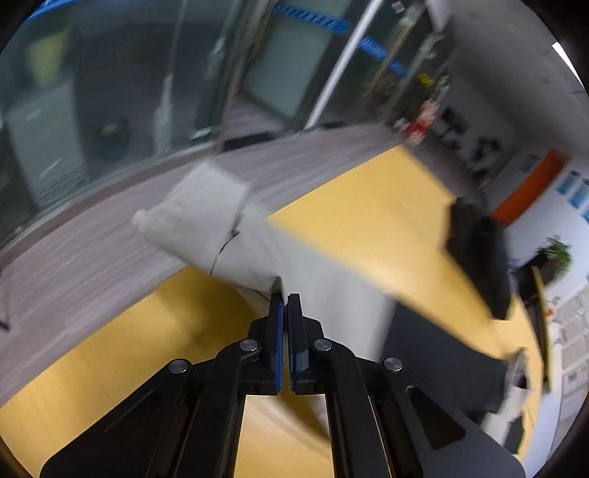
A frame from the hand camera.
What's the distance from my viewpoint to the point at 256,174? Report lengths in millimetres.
1532 millimetres.
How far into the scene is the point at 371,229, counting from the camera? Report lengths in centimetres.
35.5 centimetres.
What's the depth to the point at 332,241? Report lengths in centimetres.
30.8 centimetres.
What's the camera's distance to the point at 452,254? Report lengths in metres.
0.398 metres.
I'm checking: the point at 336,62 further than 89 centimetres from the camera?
Yes.
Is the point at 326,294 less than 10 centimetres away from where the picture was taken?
No.
